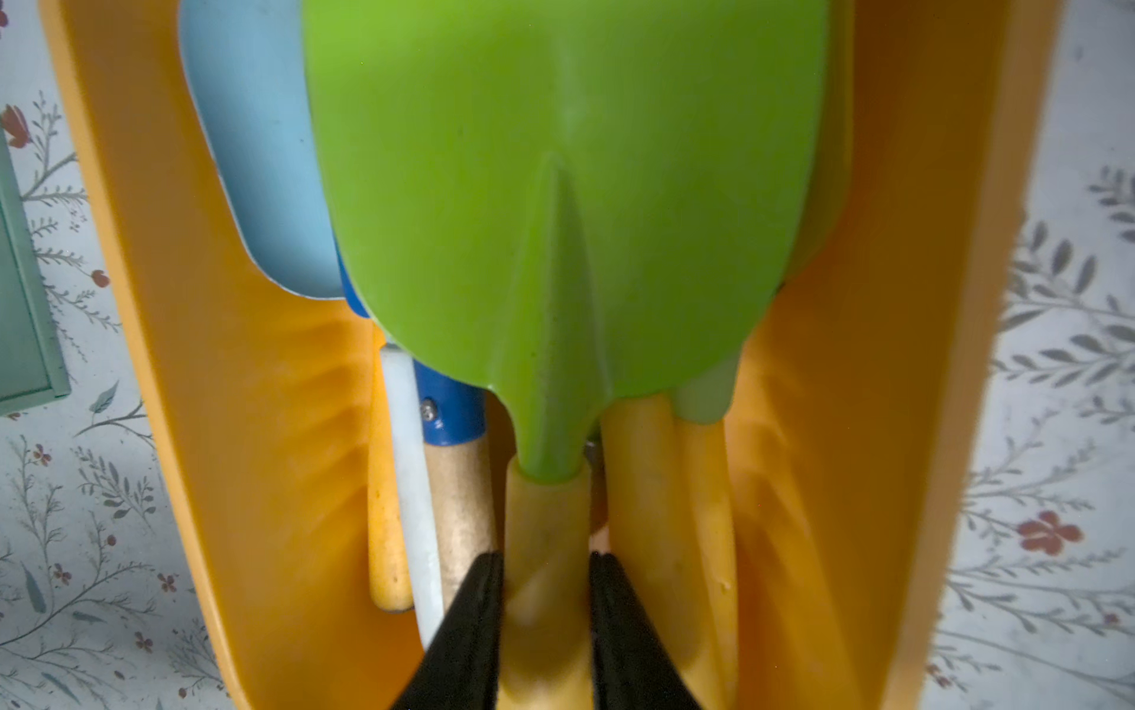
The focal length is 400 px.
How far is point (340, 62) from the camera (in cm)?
6.6
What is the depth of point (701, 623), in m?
0.09
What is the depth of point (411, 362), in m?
0.11
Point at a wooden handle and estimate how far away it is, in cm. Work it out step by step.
Location: (463, 519)
Edges: (435, 526), (494, 519)
Span in the image = √((494 − 435)² + (526 − 519)²) = 59 px
True span ≈ 1.6 cm
Depth = focal length × true span / span in the image = 400 × 1.6 / 59 = 10.8 cm
